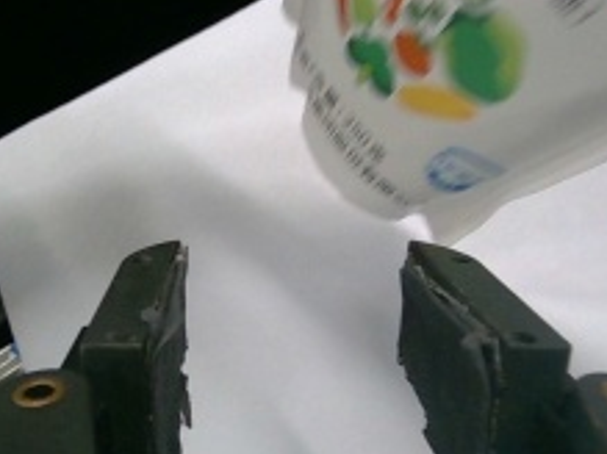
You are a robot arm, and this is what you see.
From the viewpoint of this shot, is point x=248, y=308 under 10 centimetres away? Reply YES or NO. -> NO.
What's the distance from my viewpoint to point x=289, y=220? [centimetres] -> 25.6 centimetres.
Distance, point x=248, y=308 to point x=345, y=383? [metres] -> 0.052 metres.
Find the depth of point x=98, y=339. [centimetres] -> 7.2 centimetres.
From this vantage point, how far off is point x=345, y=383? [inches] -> 7.4 inches.
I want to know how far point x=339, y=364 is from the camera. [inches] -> 7.7 inches.
